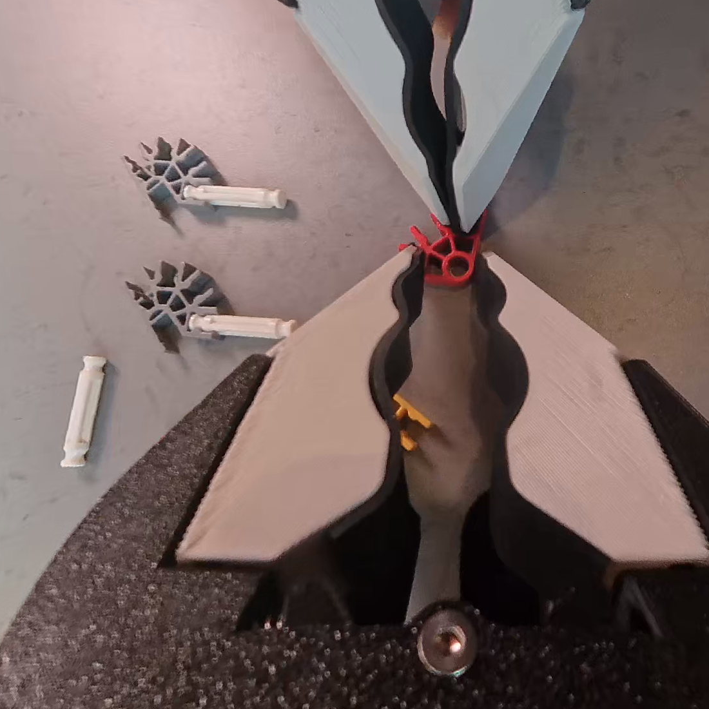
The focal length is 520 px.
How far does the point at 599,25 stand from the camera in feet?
0.477

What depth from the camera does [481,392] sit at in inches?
5.71

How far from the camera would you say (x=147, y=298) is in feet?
0.593

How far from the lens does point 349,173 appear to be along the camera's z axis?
6.62 inches

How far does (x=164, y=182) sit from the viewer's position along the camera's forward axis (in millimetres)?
182

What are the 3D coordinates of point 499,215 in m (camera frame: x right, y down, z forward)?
(0.045, -0.043, 0.149)

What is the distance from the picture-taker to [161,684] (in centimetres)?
5.7

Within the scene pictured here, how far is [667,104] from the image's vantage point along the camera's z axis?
0.445ft

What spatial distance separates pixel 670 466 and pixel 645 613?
0.074ft

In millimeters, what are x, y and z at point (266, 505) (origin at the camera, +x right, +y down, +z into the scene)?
(-10, 20, 75)

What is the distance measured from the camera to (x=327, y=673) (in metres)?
0.054

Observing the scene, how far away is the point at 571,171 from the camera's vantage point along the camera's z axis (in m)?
0.143

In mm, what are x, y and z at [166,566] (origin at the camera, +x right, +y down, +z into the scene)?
(-21, 25, 71)
